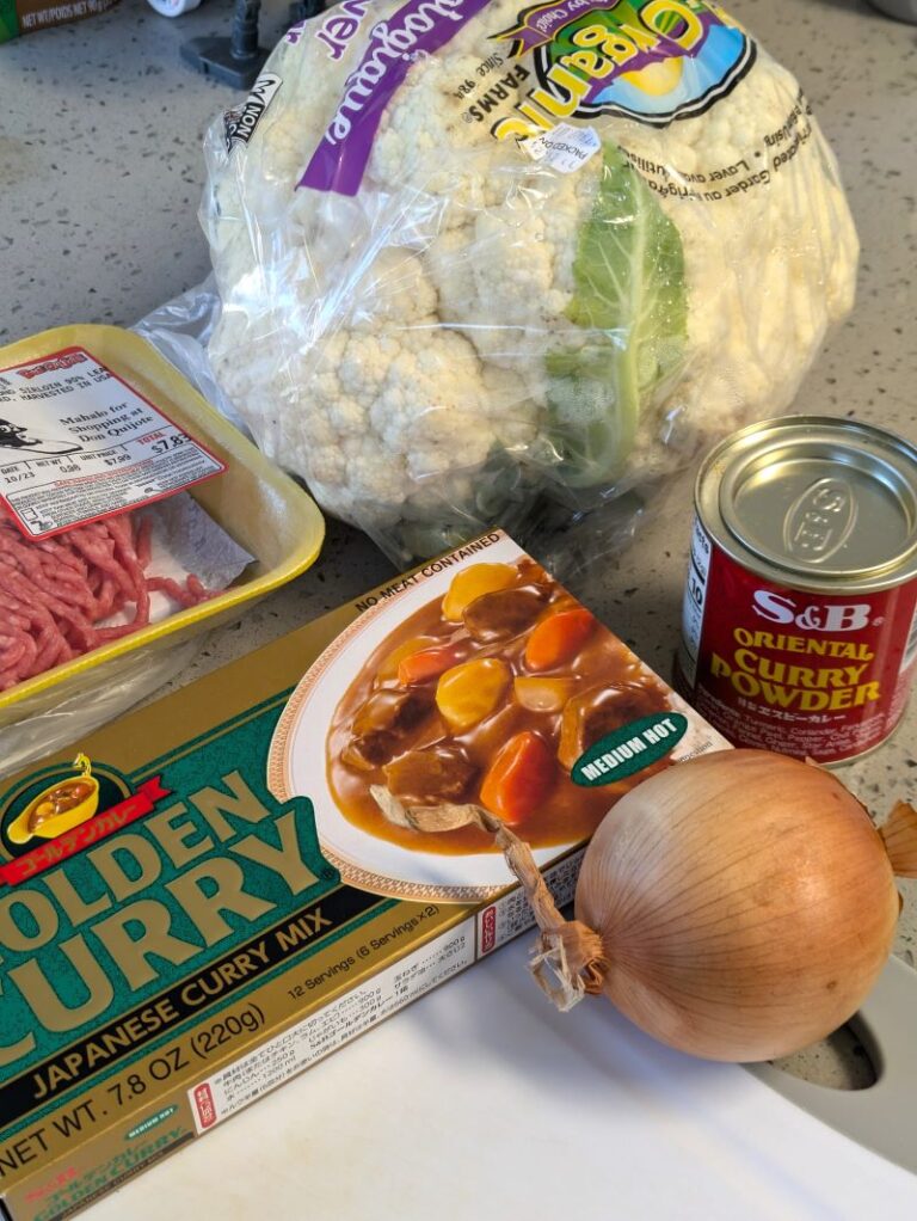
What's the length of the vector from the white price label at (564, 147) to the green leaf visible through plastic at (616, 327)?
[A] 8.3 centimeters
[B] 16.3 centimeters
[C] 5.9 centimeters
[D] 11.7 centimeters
C
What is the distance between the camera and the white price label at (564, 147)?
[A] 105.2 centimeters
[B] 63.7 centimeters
B
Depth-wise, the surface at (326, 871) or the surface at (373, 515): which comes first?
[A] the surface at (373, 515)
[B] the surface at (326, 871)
B
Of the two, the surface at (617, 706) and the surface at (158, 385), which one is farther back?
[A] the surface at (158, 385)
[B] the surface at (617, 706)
A
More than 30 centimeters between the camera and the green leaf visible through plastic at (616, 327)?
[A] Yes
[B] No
A
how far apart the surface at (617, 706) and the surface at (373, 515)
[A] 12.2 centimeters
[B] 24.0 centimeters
A
